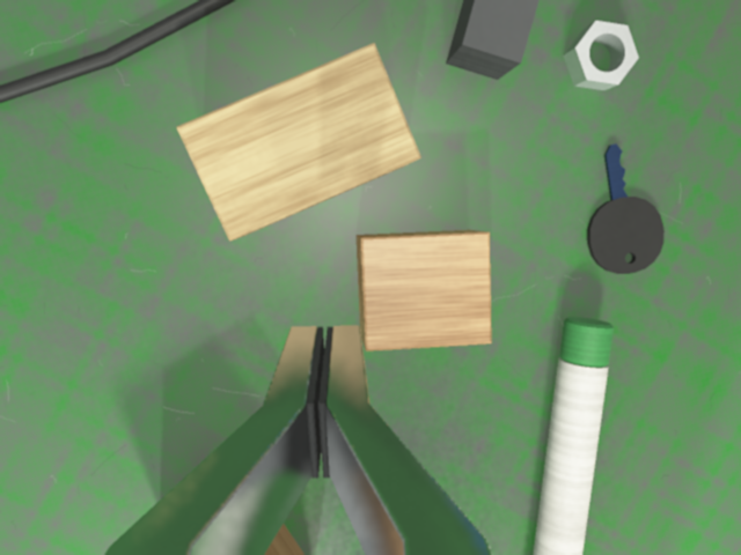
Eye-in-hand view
the marker camera depth: 207 millimetres.
side offset from the jaws to the nut: 95 millimetres to the right.
wrist-cam TCP alignment to the key: 101 millimetres to the right / 1 millimetre up.
the block at (x=424, y=289) left-right offset relative to the gripper: 27 millimetres to the right.
